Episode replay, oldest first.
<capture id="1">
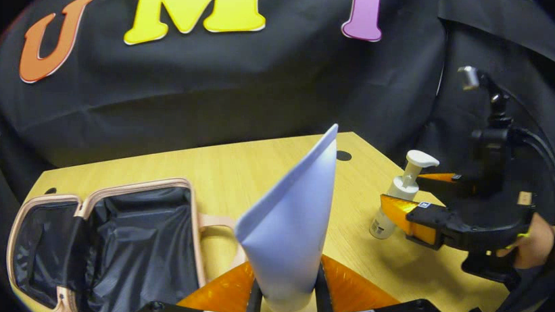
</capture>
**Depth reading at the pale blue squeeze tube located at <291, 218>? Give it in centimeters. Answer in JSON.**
{"answer_cm": 6.9}

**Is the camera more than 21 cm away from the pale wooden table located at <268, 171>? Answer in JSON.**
{"answer": true}

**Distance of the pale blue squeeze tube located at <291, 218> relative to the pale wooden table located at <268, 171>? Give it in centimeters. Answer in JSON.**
{"answer_cm": 40.5}

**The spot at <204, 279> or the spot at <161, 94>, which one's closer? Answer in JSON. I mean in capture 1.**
{"answer": "spot at <204, 279>"}

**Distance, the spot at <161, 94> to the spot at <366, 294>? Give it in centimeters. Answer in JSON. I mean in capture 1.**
{"answer_cm": 53.1}

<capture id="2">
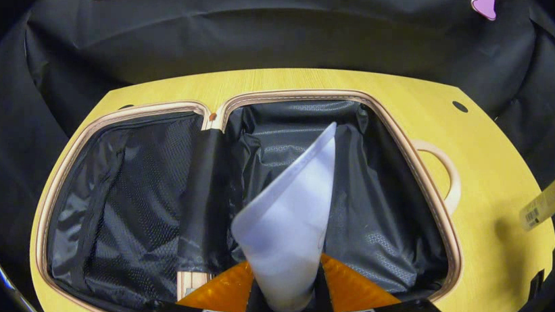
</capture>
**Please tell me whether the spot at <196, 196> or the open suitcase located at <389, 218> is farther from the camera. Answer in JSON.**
{"answer": "open suitcase located at <389, 218>"}

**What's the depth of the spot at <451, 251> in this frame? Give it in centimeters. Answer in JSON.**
{"answer_cm": 12.4}

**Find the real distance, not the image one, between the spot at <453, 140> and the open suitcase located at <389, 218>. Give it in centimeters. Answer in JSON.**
{"answer_cm": 26.6}

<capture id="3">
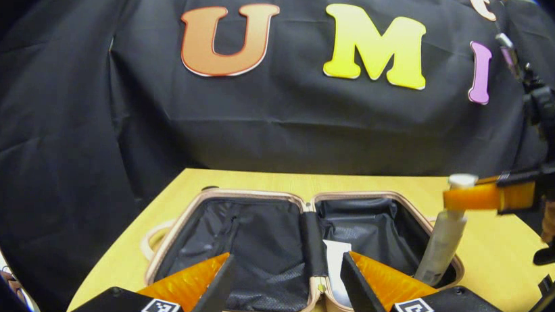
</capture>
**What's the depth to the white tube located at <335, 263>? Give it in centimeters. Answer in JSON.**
{"answer_cm": 29.4}

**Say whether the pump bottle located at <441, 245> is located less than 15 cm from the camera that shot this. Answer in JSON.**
{"answer": false}

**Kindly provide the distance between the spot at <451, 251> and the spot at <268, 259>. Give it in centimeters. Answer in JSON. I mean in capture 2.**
{"answer_cm": 16.3}

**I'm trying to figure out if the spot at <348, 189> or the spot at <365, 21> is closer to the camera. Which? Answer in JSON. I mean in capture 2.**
{"answer": "spot at <348, 189>"}

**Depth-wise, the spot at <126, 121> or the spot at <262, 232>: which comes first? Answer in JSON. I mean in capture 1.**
{"answer": "spot at <262, 232>"}

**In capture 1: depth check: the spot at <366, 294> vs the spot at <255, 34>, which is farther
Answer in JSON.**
{"answer": "spot at <255, 34>"}

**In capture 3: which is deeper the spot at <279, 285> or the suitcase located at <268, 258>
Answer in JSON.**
{"answer": "suitcase located at <268, 258>"}

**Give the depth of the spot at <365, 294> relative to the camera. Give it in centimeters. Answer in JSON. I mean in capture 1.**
{"answer_cm": 7.6}

